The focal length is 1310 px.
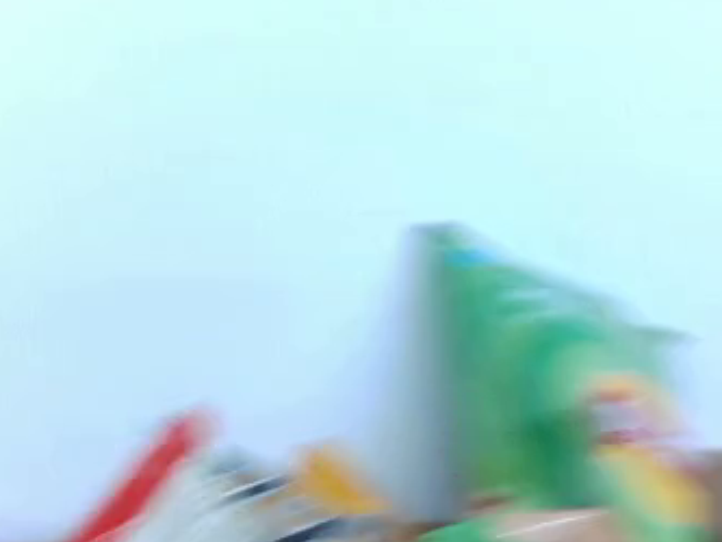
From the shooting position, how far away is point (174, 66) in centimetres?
49.6

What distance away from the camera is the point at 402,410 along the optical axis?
1.850ft

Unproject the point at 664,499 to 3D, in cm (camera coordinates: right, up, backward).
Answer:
(10.5, -8.0, -45.8)

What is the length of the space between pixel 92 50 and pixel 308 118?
0.288 ft

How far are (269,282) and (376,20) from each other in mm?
111

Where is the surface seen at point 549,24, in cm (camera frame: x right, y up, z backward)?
(7.5, 9.8, -54.0)

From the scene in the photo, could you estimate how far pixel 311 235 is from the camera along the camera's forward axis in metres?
0.53

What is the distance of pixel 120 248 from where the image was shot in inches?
19.99

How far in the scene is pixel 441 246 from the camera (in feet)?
1.80

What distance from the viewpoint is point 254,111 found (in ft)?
1.67

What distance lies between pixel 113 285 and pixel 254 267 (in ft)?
0.19

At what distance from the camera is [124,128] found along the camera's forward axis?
49.6 cm

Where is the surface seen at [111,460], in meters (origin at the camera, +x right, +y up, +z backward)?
(-0.102, -0.078, -0.529)

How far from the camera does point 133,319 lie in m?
0.52

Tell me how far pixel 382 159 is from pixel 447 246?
0.05m

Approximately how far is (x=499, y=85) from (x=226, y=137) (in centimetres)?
11.4

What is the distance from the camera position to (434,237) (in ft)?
1.80

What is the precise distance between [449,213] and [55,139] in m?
0.16
